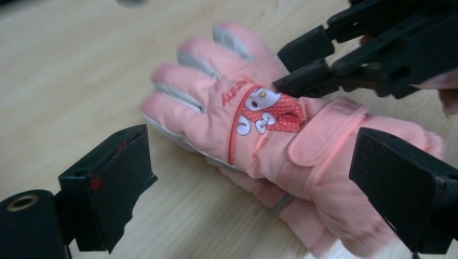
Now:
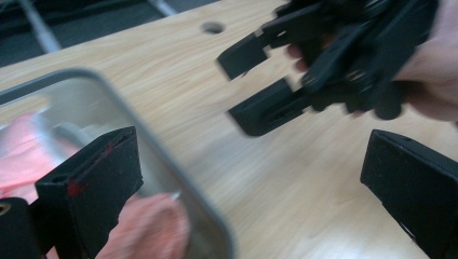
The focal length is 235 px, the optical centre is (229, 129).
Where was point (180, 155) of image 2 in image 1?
hidden
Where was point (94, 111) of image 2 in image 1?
out of view
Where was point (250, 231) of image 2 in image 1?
out of view
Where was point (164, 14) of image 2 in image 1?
out of view
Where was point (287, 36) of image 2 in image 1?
moved
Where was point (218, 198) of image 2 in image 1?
out of view
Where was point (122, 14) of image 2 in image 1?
out of view
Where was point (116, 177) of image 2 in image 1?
on the gripper
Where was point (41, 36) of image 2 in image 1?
out of view
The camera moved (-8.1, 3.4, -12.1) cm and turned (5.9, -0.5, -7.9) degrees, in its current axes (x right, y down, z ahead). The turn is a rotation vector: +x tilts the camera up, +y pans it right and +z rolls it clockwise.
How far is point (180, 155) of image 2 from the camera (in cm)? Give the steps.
In image 1: hidden, so can't triangulate
Depth by eye ≈ 30.3 cm
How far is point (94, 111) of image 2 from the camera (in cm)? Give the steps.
In image 1: out of view, so can't triangulate
Depth by eye ≈ 29.9 cm
